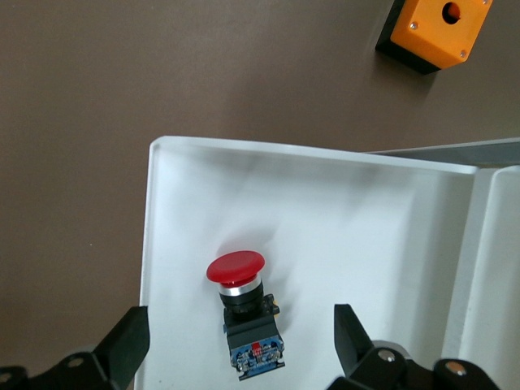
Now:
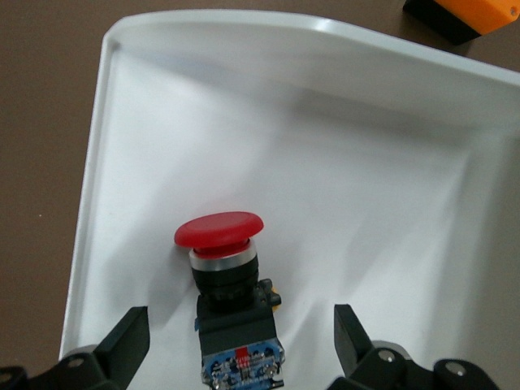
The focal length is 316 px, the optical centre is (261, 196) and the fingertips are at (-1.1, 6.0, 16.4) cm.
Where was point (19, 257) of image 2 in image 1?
[79, 279]
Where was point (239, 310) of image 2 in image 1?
[252, 319]
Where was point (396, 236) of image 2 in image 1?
[364, 252]
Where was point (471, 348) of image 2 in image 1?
[424, 328]
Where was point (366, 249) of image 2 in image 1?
[342, 264]
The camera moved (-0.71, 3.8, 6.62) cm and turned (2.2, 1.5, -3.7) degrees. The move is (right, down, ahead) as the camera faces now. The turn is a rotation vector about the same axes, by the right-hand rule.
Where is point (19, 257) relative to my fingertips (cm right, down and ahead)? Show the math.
Same point in image 1: (79, 279)
Lens distortion: small
Without the rotation = (79, 279) rotated by (-2.2, -1.5, 3.7) degrees = (60, 281)
Disparity in x = 60 - 19 = 41 px
Pixels from centre = 60 - 261 = -201 px
Depth = (focal length × move right - pixels from centre × move ahead) / disparity = (316 × (-0.71) - (-201) × 6.62) / 41 = (-224.36 - (-1330.62)) / 41 = 1106.26 / 41 = 27.0 cm
Right of the camera ≈ -21.0 cm
Down from the camera ≈ 5.4 cm
Offset = (right, down, depth) - fingertips = (-21.0, 5.4, 27.0) - (-1.1, 6.0, 16.4) = (-19.9, -0.6, 10.6) cm
Between the fingers? no
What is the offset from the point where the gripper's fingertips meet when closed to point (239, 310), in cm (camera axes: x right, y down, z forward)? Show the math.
Same point in image 1: (252, 319)
Lens distortion: small, but there's too little parallax to triangulate reliably
Depth ≈ 13.5 cm
Right of the camera = (x - centre x) × depth / focal length = (239 - 261) × 13.5 / 316 = -0.9 cm
Down from the camera = (y - centre y) × depth / focal length = (310 - 196) × 13.5 / 316 = 4.9 cm
Offset = (right, down, depth) - fingertips = (-0.9, 4.9, 13.5) - (-1.1, 6.0, 16.4) = (0.2, -1.1, -2.9) cm
Between the fingers? maybe
